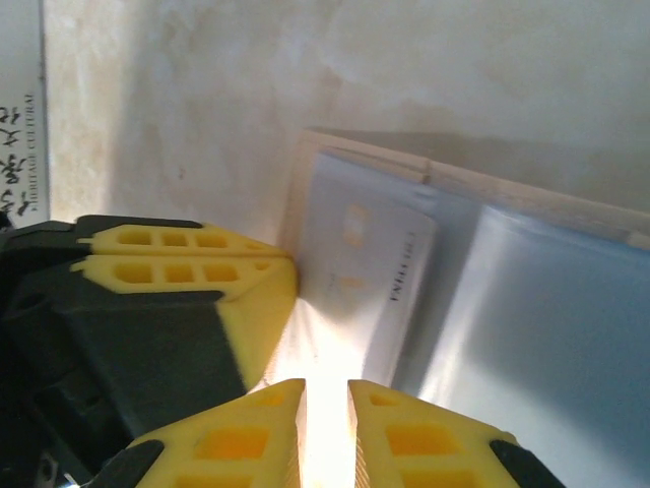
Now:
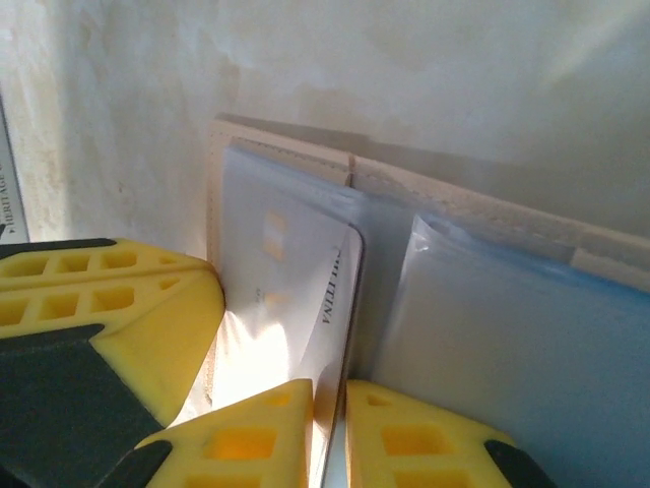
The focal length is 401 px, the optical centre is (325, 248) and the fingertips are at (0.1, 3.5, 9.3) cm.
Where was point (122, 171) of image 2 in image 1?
[187, 160]
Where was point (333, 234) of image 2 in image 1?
[409, 222]
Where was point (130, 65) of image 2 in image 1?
[217, 65]
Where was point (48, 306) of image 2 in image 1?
[168, 272]
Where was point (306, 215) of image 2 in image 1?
[386, 206]
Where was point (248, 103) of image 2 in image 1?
[346, 110]
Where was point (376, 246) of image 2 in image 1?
[445, 233]
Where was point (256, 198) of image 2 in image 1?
[343, 193]
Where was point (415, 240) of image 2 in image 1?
[484, 227]
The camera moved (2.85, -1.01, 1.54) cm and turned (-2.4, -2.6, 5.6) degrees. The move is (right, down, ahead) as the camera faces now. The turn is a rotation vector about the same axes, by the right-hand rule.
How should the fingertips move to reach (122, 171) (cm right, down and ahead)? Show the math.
In image 1: (187, 160)
Lens distortion: small
Corrected for the turn = (187, 160) rotated by (2.4, 2.6, -5.6) degrees = (197, 157)
Shift in x = 197 − 122 = 75 px
Pixels from centre = 197 − 325 = -128 px
Depth = (focal length × move right − pixels from centre × move ahead) ÷ shift = (401 × 2.85 − (-128) × 1.54) ÷ 75 = (1142.85 − (-197.12)) ÷ 75 = 1339.97 ÷ 75 = 17.9 cm
Right of the camera = (x − centre x) × depth ÷ focal length = (122 − 325) × 17.9 ÷ 401 = -9.1 cm
Down from the camera = (y − centre y) × depth ÷ focal length = (171 − 248) × 17.9 ÷ 401 = -3.4 cm
Offset = (right, down, depth) − fingertips = (-9.1, -3.4, 17.9) − (0.1, 3.5, 9.3) = (-9.2, -6.9, 8.6) cm
Between the fingers? no
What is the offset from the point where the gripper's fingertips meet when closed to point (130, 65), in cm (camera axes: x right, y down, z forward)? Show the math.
In image 1: (217, 65)
Lens distortion: small
Corrected for the turn = (217, 65) rotated by (2.4, 2.6, -5.6) degrees = (216, 57)
Shift in x = 216 − 130 = 86 px
Pixels from centre = 216 − 325 = -109 px
Depth = (focal length × move right − pixels from centre × move ahead) ÷ shift = (401 × 2.85 − (-109) × 1.54) ÷ 86 = (1142.85 − (-167.86)) ÷ 86 = 1310.71 ÷ 86 = 15.2 cm
Right of the camera = (x − centre x) × depth ÷ focal length = (130 − 325) × 15.2 ÷ 401 = -7.4 cm
Down from the camera = (y − centre y) × depth ÷ focal length = (65 − 248) × 15.2 ÷ 401 = -6.9 cm
Offset = (right, down, depth) − fingertips = (-7.4, -6.9, 15.2) − (0.1, 3.5, 9.3) = (-7.5, -10.4, 5.9) cm
Between the fingers? no
